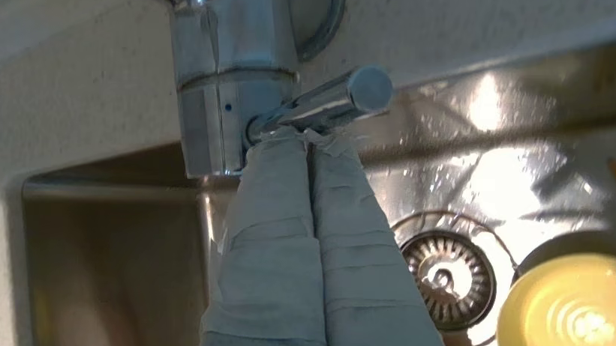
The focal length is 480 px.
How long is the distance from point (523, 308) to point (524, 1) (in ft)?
0.85

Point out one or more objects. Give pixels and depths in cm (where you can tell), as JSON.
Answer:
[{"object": "thin side lever", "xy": [327, 102]}, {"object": "drain strainer", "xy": [449, 280], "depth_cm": 41.5}]

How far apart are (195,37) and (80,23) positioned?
170mm

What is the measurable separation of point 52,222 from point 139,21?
193 mm

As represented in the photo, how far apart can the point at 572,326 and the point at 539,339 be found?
2.5 centimetres

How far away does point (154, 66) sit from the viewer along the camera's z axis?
0.28m

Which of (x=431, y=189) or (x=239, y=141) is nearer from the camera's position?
(x=239, y=141)

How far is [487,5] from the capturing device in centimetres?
20.5

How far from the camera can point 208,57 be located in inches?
6.74

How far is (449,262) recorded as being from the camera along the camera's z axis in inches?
16.34

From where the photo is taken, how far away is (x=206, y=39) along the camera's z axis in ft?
0.56

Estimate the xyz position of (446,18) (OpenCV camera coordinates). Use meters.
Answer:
(0.058, -0.065, 0.211)

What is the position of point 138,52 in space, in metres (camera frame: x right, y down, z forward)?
(-0.101, -0.072, 0.280)

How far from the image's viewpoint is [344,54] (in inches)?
9.04

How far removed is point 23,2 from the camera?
0.908 ft

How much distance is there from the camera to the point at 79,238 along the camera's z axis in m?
0.39

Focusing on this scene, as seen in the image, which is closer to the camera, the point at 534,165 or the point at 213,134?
the point at 213,134

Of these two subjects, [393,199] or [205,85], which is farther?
[393,199]
